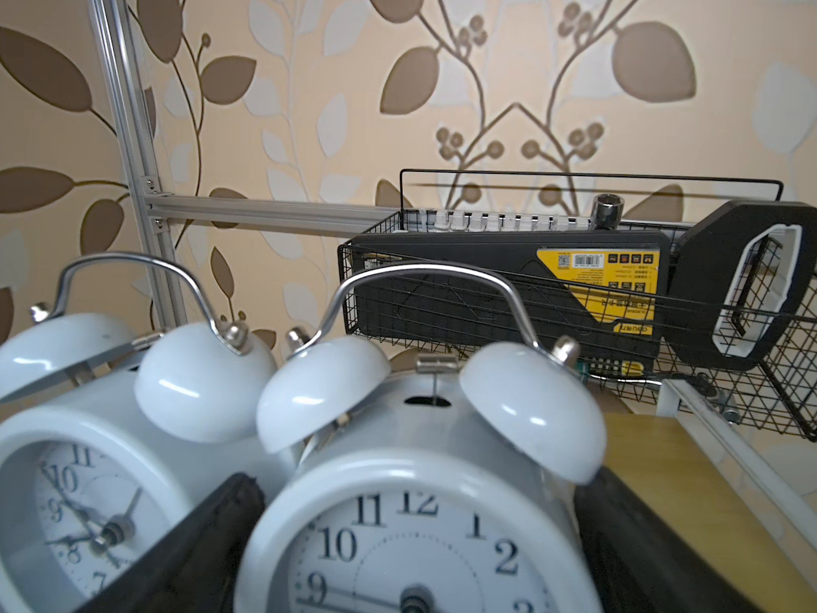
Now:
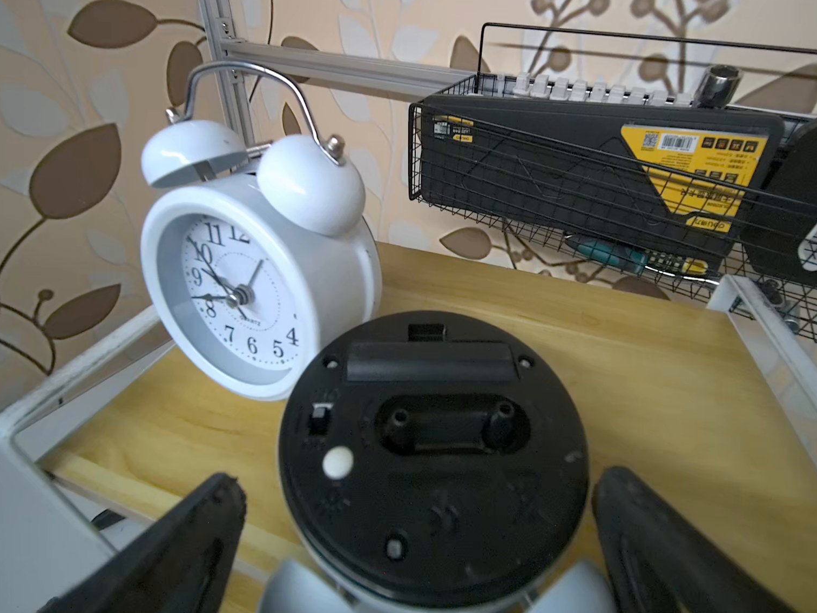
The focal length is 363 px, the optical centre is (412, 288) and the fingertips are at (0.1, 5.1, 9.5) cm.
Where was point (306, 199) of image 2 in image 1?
[196, 404]
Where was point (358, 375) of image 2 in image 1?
out of view
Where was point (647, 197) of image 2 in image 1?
[574, 310]
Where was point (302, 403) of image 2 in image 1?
out of view
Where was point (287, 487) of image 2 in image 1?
out of view
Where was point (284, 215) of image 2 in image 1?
[167, 430]
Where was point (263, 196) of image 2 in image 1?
[140, 409]
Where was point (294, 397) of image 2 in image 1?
out of view
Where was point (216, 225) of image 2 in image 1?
[82, 445]
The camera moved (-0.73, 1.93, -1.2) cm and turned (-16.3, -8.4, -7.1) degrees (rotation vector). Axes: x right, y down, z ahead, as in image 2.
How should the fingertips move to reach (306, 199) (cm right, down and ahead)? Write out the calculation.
In image 1: (196, 404)
Lens distortion: small, but non-square pixels can throw off triangulation
Depth: about 11.2 cm
Right of the camera = (x - centre x) * depth / focal length = (306 - 412) * 11.2 / 363 = -3.3 cm
Down from the camera = (y - centre y) * depth / focal length = (199 - 288) * 11.2 / 363 = -2.7 cm
From the fingertips = (right, down, depth) - fingertips = (-3.3, -2.7, 11.2) - (0.1, 5.1, 9.5) = (-3.4, -7.8, 1.7) cm
Between the fingers? no
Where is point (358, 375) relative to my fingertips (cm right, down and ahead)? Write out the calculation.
In image 1: out of view, so can't triangulate
Depth: about 10.4 cm
Right of the camera: about -1.6 cm
Down from the camera: about 2.3 cm
From the fingertips = (right, down, depth) - fingertips = (-1.6, 2.3, 10.4) - (0.1, 5.1, 9.5) = (-1.7, -2.8, 0.9) cm
Between the fingers? no
